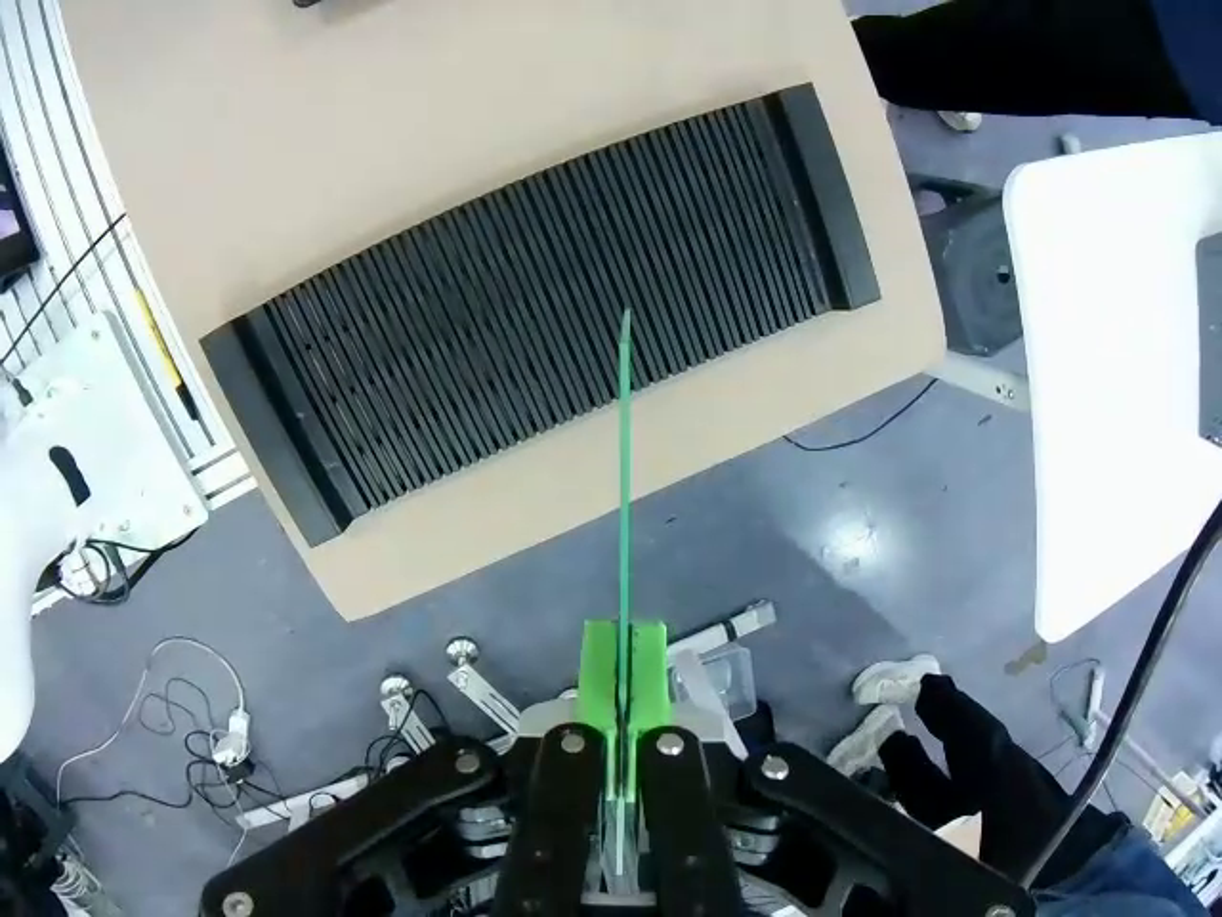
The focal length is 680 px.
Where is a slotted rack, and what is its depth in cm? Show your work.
Location: (556, 316)
Endpoints: (496, 191), (592, 410)
Size in pixels = √((592 - 496)² + (410 - 191)²) = 239 px
True size ≈ 17.6 cm
Depth = focal length × true size / size in pixels = 680 × 17.6 / 239 = 50.1 cm
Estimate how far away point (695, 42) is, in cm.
44.8
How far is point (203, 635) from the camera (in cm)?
147.8
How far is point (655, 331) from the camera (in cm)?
49.9
